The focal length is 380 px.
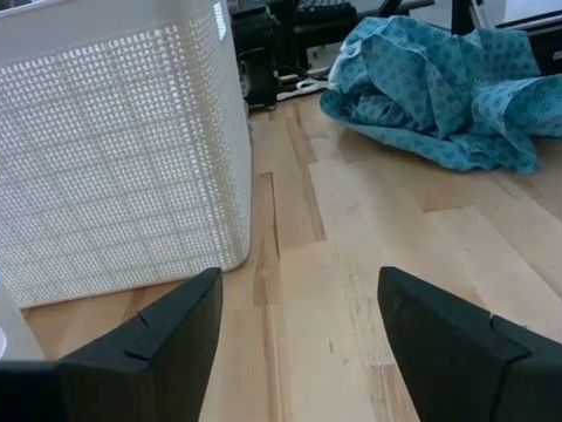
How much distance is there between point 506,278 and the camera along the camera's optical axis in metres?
0.264

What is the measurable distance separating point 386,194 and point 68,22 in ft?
0.979

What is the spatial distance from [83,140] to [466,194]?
32.4 centimetres

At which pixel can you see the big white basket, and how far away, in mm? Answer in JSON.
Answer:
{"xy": [67, 154], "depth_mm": 247}

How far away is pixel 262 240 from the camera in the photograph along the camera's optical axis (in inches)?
13.95

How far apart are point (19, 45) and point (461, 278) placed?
0.318 metres

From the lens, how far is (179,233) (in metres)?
0.288

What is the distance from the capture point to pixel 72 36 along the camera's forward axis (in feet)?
0.688

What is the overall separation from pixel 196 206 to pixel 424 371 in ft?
0.718

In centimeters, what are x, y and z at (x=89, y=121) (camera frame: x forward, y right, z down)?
(23.6, -12.1, -5.7)

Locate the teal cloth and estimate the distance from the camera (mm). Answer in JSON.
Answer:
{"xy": [440, 82], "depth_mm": 380}

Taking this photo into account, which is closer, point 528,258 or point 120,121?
point 120,121

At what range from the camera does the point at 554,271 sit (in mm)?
263

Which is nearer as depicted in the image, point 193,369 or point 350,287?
point 193,369

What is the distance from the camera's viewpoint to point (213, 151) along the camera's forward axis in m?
0.259

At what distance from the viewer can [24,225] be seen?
0.274 meters

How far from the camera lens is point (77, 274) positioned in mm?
303

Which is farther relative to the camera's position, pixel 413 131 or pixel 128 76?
pixel 413 131

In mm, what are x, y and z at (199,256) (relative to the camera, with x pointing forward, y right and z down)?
(302, -65, 36)
